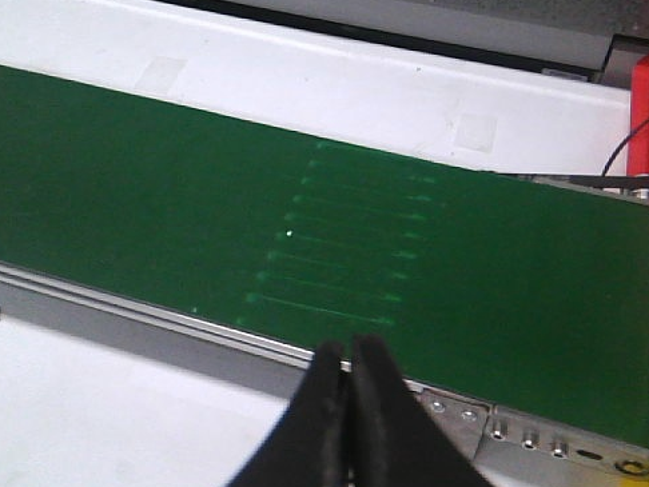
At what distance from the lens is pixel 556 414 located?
1.031 ft

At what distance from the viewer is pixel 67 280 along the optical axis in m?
0.369

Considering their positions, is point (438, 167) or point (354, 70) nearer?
point (438, 167)

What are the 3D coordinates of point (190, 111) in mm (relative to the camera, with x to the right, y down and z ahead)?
(-91, -89, 444)

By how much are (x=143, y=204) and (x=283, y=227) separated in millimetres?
87

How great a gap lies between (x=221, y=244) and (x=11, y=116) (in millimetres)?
188

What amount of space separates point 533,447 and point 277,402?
151 millimetres

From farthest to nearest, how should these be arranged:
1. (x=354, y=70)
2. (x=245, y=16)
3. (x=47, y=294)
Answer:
(x=245, y=16)
(x=354, y=70)
(x=47, y=294)

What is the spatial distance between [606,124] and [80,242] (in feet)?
1.338

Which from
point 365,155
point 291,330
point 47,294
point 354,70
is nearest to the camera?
point 291,330

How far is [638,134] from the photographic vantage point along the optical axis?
47.9 cm

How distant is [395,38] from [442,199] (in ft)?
0.854

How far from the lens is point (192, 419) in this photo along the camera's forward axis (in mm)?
394

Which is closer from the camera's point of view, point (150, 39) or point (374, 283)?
point (374, 283)

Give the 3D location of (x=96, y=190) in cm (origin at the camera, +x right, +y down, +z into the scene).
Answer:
(-13.9, -3.3, 40.7)

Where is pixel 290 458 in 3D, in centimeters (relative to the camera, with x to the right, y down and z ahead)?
(-0.4, 2.5, 7.9)

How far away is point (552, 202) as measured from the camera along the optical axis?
38.8 centimetres

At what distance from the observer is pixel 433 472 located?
7.5 cm

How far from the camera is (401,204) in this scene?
391 millimetres

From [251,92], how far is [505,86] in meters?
0.219

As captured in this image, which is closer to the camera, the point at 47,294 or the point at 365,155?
the point at 47,294

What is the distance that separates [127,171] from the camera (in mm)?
415

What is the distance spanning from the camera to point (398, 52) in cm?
59.0
